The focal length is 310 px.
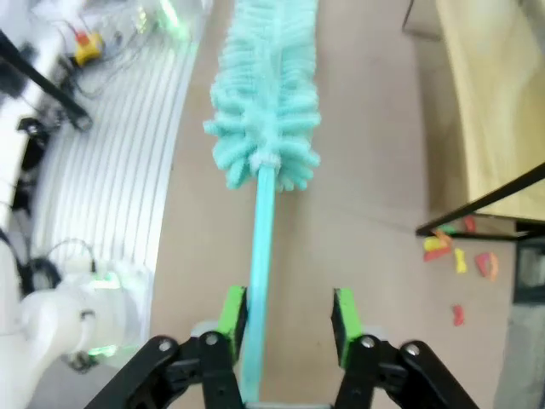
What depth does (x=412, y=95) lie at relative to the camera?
17.34 inches

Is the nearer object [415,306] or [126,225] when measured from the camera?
[415,306]

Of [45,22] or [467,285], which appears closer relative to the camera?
[467,285]

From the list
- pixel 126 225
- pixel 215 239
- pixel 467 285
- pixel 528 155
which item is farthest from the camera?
pixel 126 225

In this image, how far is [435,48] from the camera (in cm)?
44.1

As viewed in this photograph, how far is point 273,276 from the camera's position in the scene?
1.474 feet

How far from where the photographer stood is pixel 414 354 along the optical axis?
0.324 feet

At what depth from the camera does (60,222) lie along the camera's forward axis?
0.647 m

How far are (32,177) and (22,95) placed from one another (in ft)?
0.932

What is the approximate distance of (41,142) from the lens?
0.669 metres

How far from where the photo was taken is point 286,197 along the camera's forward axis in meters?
0.466

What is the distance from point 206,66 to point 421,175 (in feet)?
1.399

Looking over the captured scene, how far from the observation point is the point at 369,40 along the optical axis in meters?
0.474

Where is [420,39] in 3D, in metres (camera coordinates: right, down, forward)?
(0.278, -0.313, 0.451)

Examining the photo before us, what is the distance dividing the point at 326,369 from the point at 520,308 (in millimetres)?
436

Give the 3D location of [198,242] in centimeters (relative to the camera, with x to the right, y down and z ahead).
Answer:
(-10.6, 4.5, 48.4)

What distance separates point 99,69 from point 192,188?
526mm

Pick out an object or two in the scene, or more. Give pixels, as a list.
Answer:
- thin handle [260, 247]
